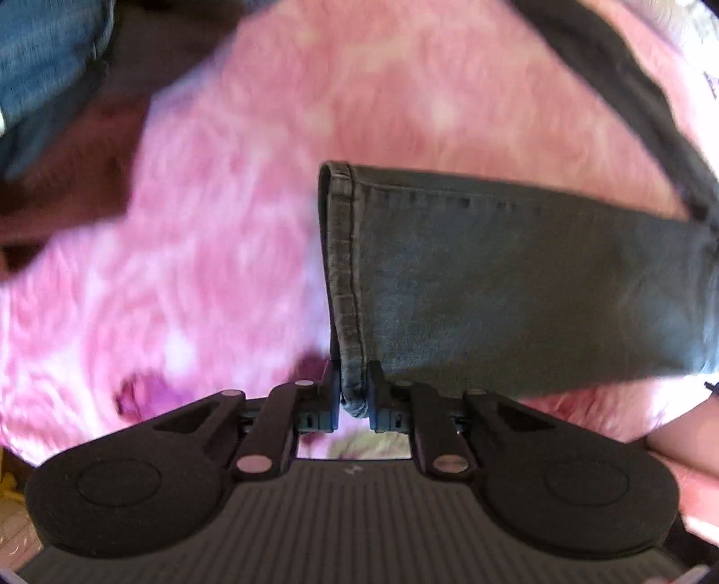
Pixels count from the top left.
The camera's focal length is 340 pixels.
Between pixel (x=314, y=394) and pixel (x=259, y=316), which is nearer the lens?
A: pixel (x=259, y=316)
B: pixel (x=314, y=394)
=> B
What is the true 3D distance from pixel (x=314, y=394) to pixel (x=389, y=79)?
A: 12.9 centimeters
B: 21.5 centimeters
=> B
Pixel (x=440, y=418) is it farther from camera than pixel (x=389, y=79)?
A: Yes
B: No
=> B
